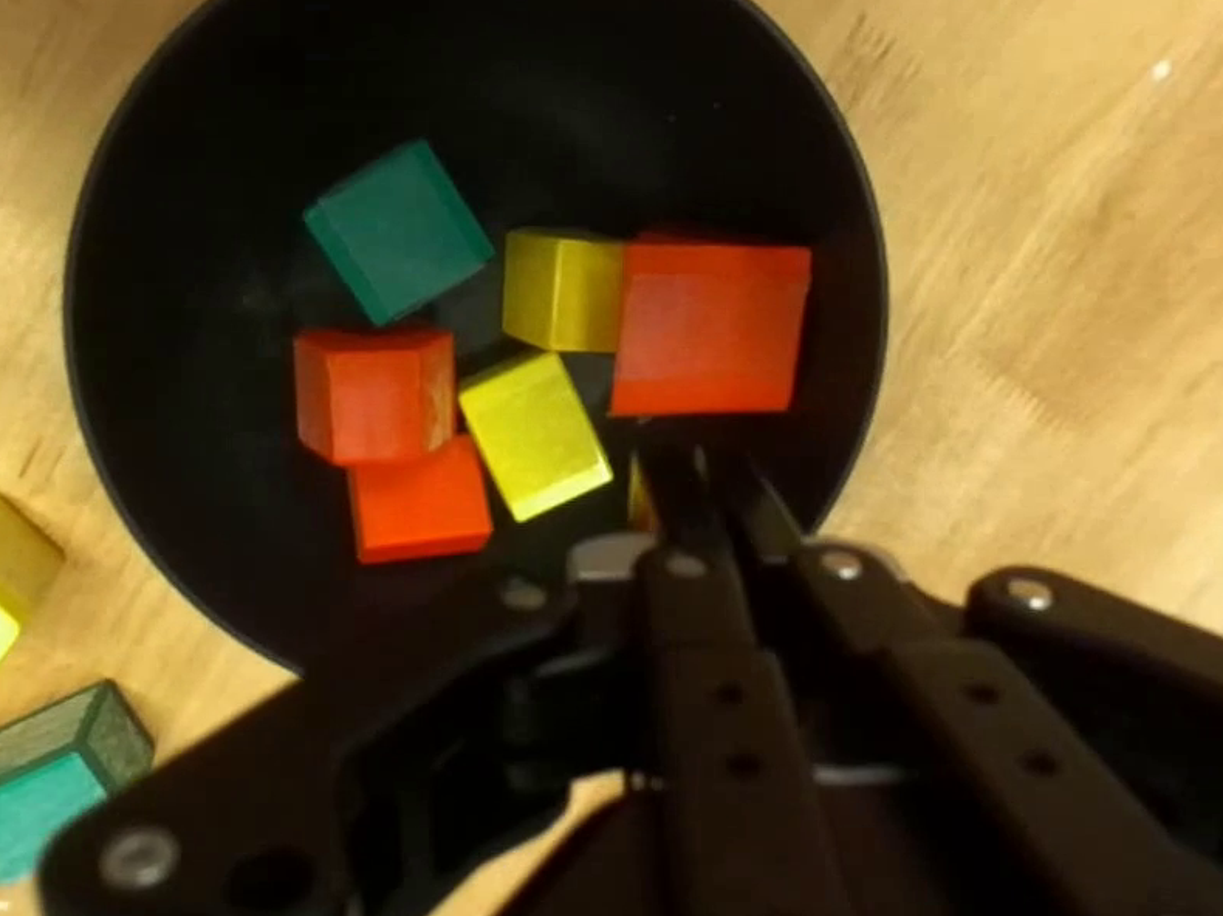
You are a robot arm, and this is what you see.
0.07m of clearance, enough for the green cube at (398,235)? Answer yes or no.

yes

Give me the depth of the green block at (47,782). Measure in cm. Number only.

29

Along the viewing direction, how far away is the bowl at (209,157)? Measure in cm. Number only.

25

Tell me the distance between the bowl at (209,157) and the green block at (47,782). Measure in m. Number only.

0.16

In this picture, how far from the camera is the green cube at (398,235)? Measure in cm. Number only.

26

